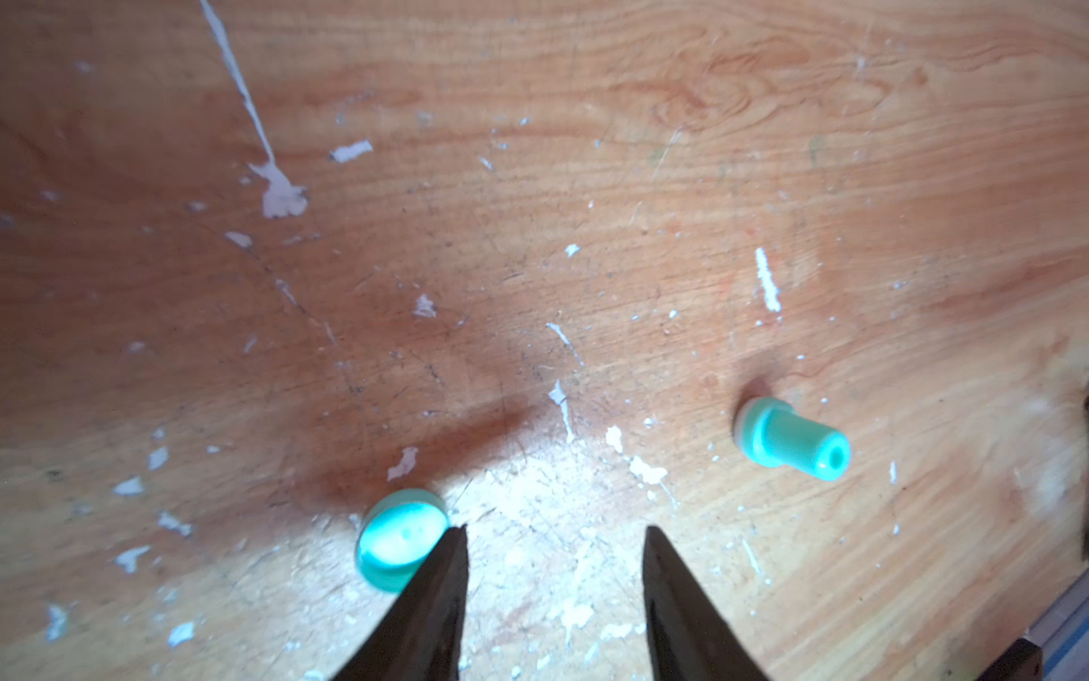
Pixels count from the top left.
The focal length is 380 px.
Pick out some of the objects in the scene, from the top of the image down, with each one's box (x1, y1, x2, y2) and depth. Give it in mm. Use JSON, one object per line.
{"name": "teal plastic peg", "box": [733, 397, 851, 481], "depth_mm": 150}
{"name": "teal plastic peg", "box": [356, 489, 449, 593], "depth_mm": 110}

